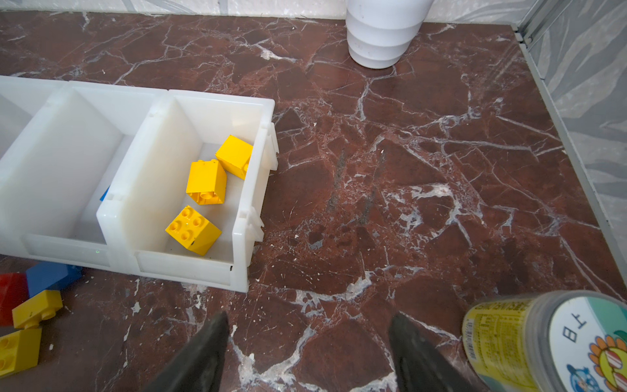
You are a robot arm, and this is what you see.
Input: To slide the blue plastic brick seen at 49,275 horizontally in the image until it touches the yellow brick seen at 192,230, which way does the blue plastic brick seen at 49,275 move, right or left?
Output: right
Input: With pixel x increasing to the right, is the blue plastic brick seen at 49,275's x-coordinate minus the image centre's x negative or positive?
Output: negative
